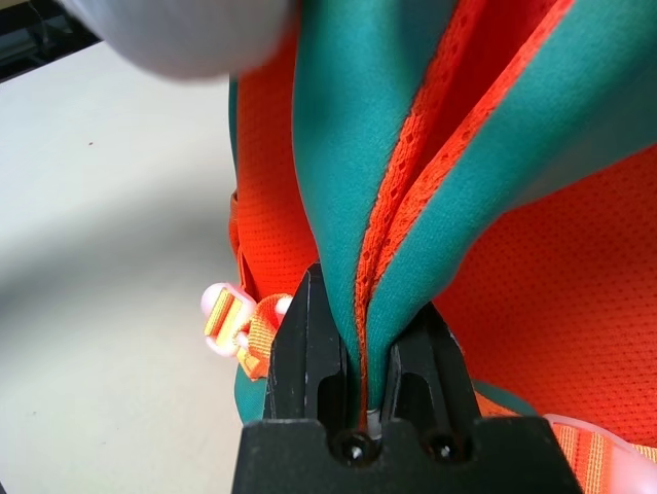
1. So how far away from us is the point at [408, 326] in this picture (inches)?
3.6 in
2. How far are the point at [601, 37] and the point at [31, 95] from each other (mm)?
659 mm
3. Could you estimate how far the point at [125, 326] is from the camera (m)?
0.279 m
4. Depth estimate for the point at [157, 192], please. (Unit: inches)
14.8 in
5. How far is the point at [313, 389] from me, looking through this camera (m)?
0.078 m
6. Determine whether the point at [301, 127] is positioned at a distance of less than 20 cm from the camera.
yes
